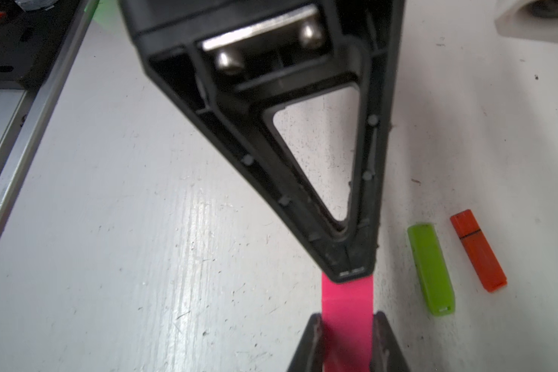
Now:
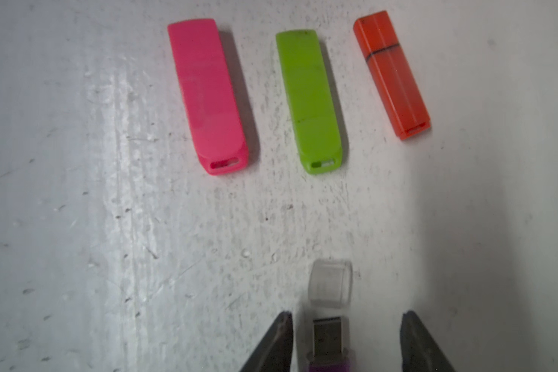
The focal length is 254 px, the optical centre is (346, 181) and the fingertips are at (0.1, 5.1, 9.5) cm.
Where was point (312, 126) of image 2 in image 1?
[435, 285]
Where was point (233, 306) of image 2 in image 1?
out of view
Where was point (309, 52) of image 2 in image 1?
[429, 237]
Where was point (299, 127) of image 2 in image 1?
[428, 286]
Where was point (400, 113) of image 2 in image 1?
[486, 274]
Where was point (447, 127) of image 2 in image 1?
[518, 281]
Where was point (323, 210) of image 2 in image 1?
[442, 341]
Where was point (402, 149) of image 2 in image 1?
[489, 297]
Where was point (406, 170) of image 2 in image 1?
[493, 313]
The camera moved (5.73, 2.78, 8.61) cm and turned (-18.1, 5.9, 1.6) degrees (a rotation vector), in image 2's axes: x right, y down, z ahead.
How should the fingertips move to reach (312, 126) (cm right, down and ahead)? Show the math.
In image 1: (435, 285)
Lens distortion: small
Corrected for the turn = (435, 285) rotated by (18.1, -5.9, -1.6) degrees = (403, 196)
Shift in x = 403 - 312 = 91 px
Pixels from centre = 403 - 346 = 57 px
Depth = (focal length · move right - pixels from centre · move ahead) / shift = (254 · 5.73 - 57 · 8.61) / 91 = (1455.42 - 490.77) / 91 = 964.65 / 91 = 10.6 cm
Right of the camera ≈ -1.4 cm
Down from the camera ≈ -2.1 cm
Offset = (right, down, depth) - fingertips = (-1.4, -2.1, 10.6) - (0.1, 5.1, 9.5) = (-1.5, -7.2, 1.1) cm
Would the fingertips close on that exact spot? no
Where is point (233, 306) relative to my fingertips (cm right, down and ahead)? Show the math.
In image 1: out of view, so can't triangulate
Depth by eye ≈ 10.2 cm
Right of the camera ≈ -4.6 cm
Down from the camera ≈ 4.7 cm
Offset = (right, down, depth) - fingertips = (-4.6, 4.7, 10.2) - (0.1, 5.1, 9.5) = (-4.7, -0.4, 0.7) cm
Would the fingertips close on that exact spot? maybe
